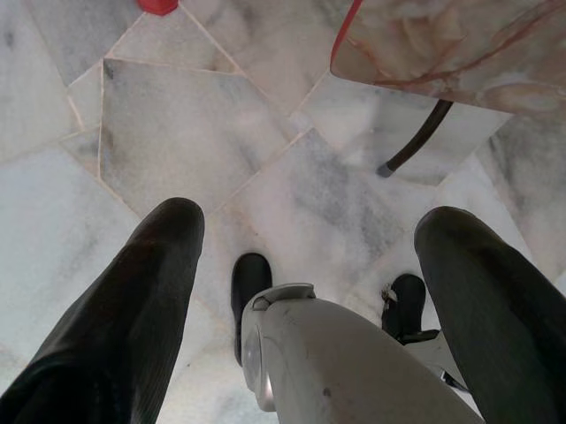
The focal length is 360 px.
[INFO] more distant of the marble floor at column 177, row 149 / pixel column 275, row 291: The marble floor at column 177, row 149.
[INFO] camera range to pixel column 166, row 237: 0.080 meters.
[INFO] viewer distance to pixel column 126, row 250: 0.074 meters.
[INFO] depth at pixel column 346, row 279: 0.657 meters.
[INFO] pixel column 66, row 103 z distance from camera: 0.602 meters.
